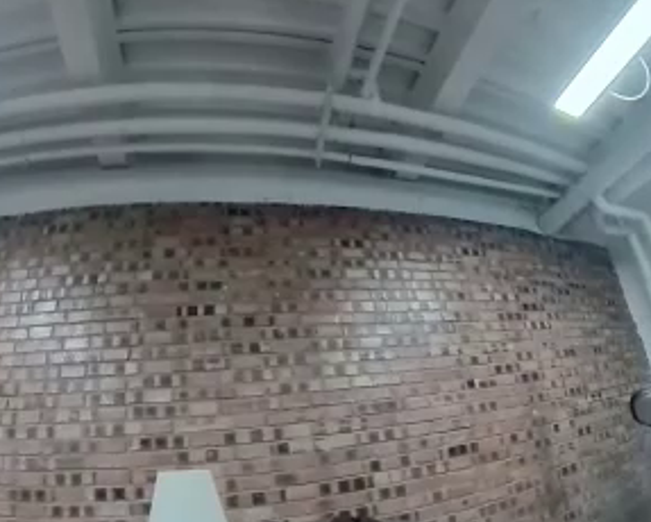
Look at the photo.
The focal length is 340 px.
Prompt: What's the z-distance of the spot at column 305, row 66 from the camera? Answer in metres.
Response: 1.899

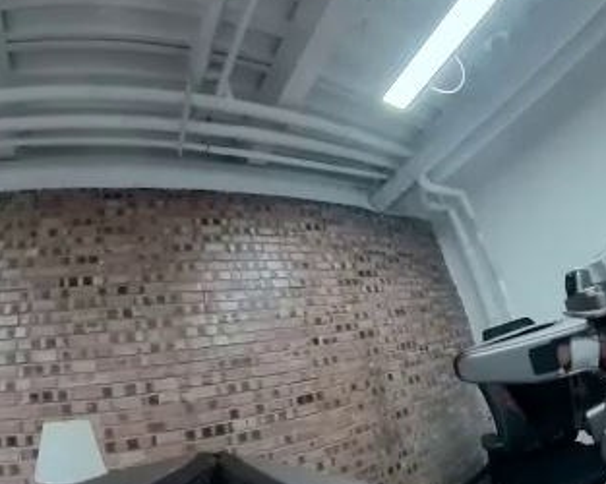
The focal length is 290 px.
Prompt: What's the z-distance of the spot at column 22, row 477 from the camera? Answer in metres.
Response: 0.546

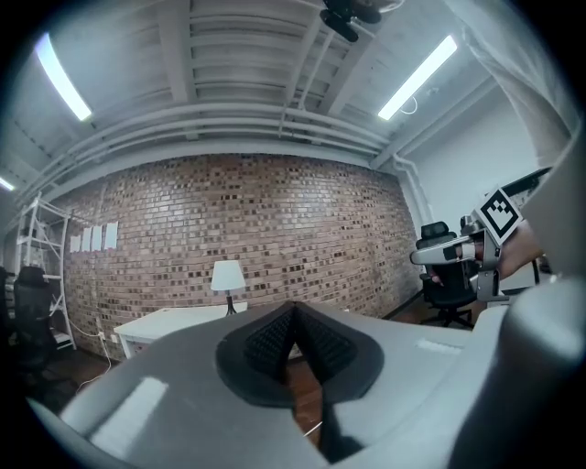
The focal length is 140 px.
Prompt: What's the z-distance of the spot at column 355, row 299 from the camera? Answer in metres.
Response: 1.459

